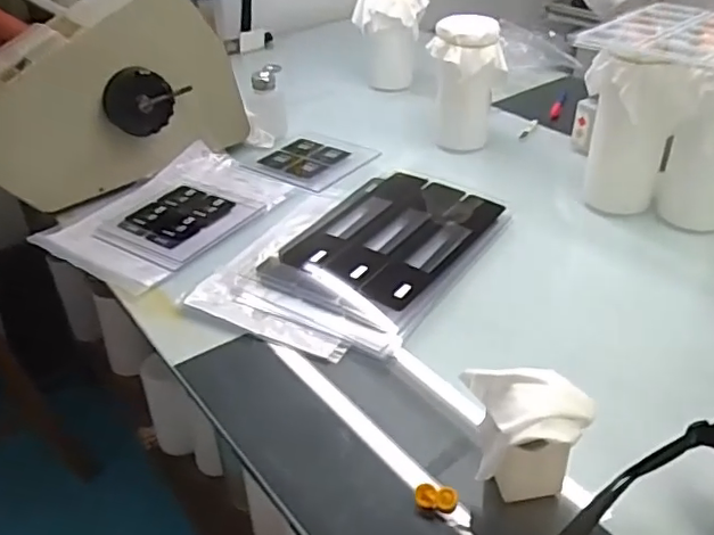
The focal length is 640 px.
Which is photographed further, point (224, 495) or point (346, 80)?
point (346, 80)

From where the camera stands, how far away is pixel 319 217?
95.3 cm

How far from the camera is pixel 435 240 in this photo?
87.1 cm

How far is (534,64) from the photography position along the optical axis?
1470 millimetres

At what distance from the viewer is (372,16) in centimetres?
134.3

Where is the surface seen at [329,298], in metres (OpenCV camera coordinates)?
(-0.033, 0.038, 0.787)

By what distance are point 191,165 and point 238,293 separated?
36.1 cm

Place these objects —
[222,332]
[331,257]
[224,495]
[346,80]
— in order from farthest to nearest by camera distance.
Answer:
[346,80]
[224,495]
[331,257]
[222,332]

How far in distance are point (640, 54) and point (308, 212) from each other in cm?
50.0

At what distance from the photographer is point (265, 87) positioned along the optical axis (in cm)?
115.5

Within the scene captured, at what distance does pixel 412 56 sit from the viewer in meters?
1.41

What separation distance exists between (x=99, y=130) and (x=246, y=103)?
0.899 feet

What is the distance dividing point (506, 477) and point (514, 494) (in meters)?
0.02

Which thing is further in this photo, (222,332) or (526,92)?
(526,92)

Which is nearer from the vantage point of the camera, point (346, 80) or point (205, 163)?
point (205, 163)

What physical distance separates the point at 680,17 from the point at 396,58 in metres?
0.61

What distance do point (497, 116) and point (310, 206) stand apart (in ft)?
1.49

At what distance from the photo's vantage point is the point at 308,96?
1.43 metres

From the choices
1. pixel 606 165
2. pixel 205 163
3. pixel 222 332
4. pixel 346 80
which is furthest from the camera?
pixel 346 80

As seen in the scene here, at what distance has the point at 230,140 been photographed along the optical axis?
1136mm

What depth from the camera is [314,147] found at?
1157mm

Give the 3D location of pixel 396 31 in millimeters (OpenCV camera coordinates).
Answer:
(83, -493, 1342)

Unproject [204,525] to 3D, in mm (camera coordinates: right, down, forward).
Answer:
(-309, 522, 1318)
